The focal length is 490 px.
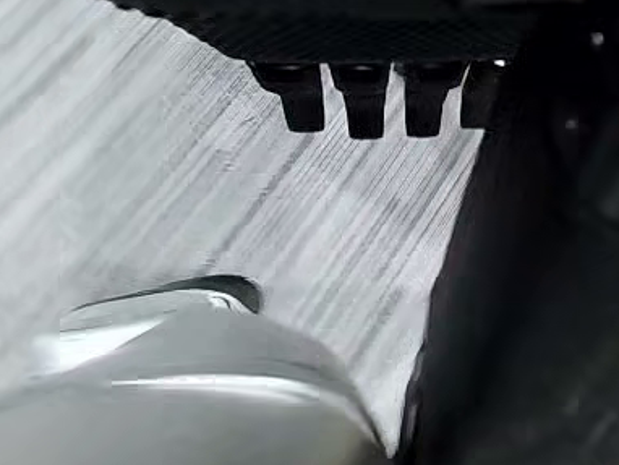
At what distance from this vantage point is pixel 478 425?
0.070 meters

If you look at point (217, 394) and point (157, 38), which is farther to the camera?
point (157, 38)

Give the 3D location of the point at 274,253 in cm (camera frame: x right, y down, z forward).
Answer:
(-4.1, 2.6, 64.9)

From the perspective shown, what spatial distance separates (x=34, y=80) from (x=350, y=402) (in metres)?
0.696

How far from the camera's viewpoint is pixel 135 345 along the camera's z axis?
5.99 inches

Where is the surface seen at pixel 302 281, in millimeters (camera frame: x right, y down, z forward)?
(-6, 61, 644)

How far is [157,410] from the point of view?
116 millimetres

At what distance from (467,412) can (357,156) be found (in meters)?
0.617

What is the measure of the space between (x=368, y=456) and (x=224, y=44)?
88 millimetres

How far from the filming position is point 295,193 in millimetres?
662

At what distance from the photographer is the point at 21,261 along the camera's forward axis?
64.1cm

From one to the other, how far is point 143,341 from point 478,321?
122 mm

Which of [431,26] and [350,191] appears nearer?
[431,26]

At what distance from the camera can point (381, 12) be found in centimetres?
6.0

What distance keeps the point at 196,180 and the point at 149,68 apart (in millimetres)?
166

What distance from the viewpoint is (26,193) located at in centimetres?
65.5

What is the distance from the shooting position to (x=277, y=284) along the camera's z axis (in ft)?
2.109

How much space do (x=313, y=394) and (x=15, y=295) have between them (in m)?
0.609

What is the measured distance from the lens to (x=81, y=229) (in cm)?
64.8

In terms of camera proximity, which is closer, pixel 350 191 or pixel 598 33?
pixel 598 33

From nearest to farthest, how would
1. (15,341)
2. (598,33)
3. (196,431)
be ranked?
(598,33) → (196,431) → (15,341)

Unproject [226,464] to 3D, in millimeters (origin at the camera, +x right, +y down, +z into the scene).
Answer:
(-15, 44, 104)

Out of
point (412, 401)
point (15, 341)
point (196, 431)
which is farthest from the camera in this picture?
point (15, 341)
